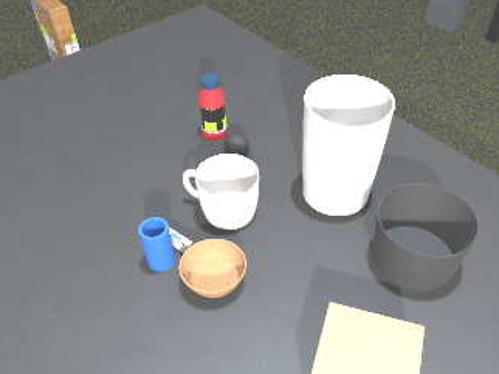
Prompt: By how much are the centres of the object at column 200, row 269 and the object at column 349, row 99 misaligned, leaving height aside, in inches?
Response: 9.7

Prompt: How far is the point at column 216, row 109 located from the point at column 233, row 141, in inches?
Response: 2.6

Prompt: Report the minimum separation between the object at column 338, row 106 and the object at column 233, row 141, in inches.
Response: 4.3

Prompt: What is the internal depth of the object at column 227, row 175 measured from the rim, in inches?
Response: 2.7

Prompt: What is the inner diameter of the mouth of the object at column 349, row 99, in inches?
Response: 4.4

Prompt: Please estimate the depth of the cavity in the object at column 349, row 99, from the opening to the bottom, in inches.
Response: 6.7

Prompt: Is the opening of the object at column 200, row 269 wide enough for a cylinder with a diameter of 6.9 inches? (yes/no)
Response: no

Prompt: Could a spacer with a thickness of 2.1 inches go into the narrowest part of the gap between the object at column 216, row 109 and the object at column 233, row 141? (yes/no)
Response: no

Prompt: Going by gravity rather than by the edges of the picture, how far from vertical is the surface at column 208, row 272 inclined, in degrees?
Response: 90

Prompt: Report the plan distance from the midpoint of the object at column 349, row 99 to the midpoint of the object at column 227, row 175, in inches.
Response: 6.7

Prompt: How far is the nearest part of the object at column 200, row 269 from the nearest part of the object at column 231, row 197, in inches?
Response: 1.6

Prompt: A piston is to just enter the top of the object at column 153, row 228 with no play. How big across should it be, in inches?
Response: 1.2

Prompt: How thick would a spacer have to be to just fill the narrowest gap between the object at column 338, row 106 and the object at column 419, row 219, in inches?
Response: 1.7

